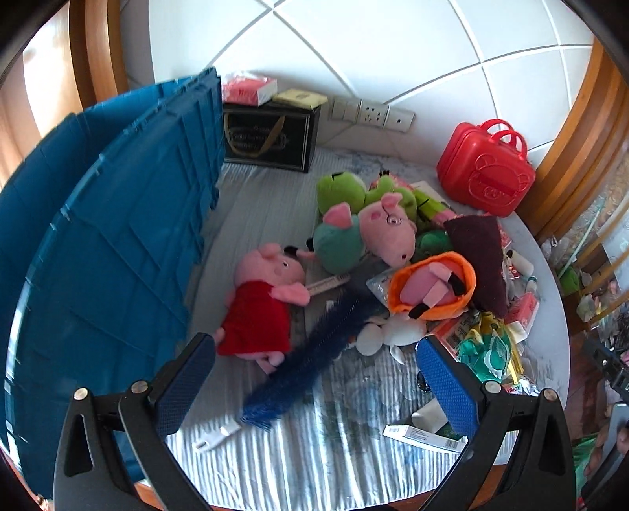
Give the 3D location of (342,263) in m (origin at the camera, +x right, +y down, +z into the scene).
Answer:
(0.048, -0.008, 0.404)

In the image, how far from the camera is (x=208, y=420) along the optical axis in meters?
0.286

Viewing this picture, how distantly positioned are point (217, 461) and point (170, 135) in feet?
1.421

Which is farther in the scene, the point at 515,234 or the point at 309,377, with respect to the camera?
the point at 515,234

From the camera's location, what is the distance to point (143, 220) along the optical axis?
0.591 feet

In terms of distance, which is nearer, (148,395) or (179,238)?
(148,395)

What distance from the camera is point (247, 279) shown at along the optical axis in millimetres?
345

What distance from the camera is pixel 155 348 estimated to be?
0.649ft

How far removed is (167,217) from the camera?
0.227 meters

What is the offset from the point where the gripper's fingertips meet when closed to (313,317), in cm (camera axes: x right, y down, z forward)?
(0.0, 4.8, 26.6)

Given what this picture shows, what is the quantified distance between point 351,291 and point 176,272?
0.268 metres

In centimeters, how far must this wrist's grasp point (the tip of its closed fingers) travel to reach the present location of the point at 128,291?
15.7

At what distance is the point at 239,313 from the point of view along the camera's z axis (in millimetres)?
305

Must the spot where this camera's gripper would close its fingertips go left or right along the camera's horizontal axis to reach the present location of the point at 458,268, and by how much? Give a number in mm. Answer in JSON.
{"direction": "right", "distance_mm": 197}

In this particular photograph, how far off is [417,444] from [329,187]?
462 mm

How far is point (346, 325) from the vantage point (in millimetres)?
372

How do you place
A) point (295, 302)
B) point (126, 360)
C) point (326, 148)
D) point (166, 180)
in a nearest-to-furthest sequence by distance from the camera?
1. point (126, 360)
2. point (166, 180)
3. point (295, 302)
4. point (326, 148)

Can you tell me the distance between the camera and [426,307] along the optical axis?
0.293 m

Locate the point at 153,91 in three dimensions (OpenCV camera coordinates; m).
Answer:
(-0.304, -0.334, 0.292)

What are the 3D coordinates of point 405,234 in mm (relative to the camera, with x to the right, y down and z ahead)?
(136, -49, 340)

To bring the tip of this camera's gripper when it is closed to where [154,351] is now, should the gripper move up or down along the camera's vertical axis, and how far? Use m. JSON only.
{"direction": "down", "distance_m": 0.049}

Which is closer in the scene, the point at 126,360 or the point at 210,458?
the point at 126,360

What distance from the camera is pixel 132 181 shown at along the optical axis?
15.6 cm

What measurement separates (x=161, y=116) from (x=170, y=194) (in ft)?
0.304

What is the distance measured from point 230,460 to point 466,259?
45.9cm

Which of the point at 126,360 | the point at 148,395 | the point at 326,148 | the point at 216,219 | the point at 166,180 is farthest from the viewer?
the point at 326,148

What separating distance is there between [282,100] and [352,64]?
0.226 metres
